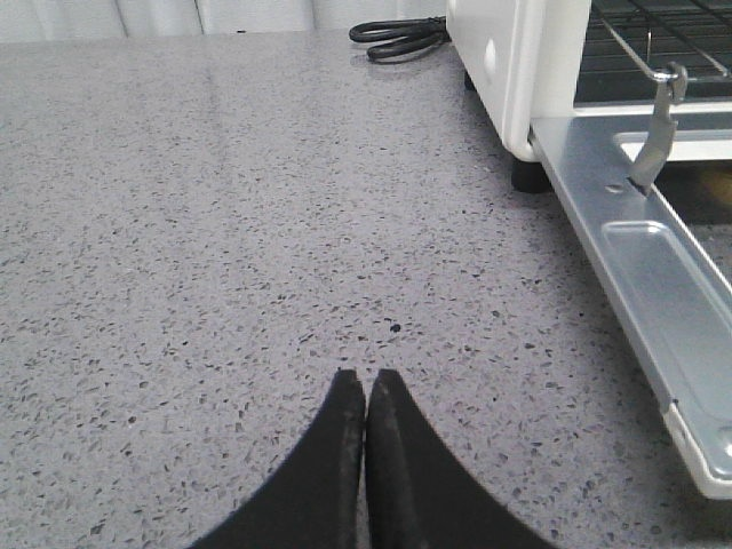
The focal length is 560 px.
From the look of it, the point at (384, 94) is 15.5in from the camera.
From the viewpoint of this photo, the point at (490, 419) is 6.5in away.
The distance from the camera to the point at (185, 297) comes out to 8.6in.
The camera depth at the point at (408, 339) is 7.6in.
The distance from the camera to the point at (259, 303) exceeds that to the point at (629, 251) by 1.9in.
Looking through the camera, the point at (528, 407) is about 6.6in away.
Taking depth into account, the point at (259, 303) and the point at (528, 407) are 4.1in apart.
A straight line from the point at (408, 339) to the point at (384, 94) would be 9.6in long.
